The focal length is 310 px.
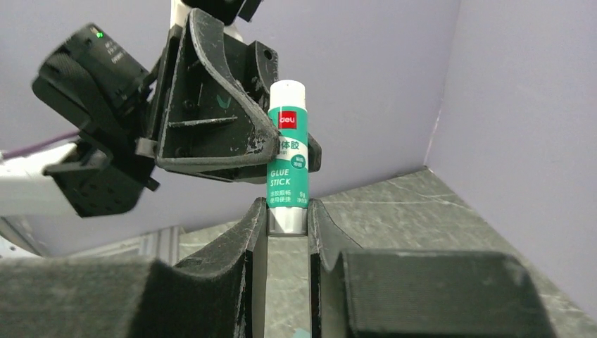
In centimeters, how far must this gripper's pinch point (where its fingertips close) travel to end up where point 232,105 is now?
6.1

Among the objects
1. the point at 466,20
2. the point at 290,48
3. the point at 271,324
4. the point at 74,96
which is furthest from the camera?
the point at 466,20

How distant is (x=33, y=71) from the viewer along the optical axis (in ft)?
1.692

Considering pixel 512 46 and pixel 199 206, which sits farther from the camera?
pixel 199 206

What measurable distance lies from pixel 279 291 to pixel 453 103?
1.981 feet

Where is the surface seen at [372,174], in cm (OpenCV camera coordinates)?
(19.4, 2.1, 87.4)

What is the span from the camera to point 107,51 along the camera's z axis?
22.7 cm

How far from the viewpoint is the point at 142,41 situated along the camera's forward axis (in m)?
0.536

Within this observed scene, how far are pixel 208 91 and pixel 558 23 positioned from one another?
59.3cm

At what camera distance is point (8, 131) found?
555 mm

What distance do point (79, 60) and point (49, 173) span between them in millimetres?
113

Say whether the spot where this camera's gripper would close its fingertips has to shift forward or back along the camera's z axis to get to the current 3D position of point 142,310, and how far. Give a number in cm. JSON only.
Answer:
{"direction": "back", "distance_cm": 11.6}

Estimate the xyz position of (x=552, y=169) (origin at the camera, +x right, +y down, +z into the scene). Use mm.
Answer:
(451, 3, 548)

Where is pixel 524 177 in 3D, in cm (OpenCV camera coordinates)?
(44.2, 1.9, 60.8)

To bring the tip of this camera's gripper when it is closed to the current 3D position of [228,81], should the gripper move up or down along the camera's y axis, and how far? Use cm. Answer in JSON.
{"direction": "up", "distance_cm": 6.4}

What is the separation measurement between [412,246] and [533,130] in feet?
1.078

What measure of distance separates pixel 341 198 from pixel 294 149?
686 mm

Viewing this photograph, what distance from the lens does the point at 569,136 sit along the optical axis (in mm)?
510

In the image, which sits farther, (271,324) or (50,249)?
(50,249)

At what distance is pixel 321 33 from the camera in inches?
23.94

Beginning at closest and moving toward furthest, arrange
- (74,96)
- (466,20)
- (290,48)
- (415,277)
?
(415,277) → (74,96) → (290,48) → (466,20)

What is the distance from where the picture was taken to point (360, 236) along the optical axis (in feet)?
2.327

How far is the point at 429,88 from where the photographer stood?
76.8cm

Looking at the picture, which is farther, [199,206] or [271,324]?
[199,206]

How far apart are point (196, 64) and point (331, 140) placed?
0.596 m

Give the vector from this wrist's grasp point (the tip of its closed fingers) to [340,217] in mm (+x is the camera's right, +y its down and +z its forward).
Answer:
(96, 106, 611)

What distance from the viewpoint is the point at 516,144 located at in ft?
2.001
